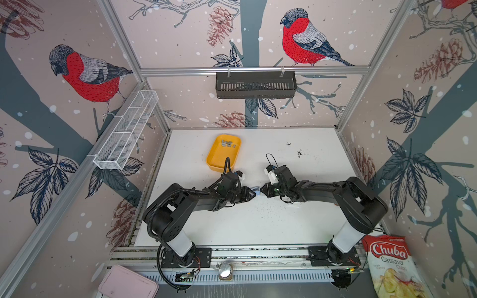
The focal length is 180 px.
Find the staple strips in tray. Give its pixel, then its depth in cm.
(224, 143), 114.7 cm
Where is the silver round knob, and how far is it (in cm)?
(224, 268), 63.3 cm
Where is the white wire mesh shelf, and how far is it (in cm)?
(125, 128), 80.1 cm
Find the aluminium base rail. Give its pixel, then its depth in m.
(303, 263), 0.732 m
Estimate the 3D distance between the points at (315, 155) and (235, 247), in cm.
67.3
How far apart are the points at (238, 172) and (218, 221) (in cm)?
24.7
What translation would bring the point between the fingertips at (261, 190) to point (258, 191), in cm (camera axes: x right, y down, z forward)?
-1.6, 0.4, -0.8
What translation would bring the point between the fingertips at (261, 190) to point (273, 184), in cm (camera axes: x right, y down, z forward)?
4.9, -4.9, -8.0
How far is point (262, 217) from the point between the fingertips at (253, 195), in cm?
11.1
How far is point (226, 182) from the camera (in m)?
0.735
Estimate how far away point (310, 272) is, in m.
0.718
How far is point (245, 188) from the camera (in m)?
0.815
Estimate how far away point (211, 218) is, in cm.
85.2
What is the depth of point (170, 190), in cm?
51.0
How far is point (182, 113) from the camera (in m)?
1.192
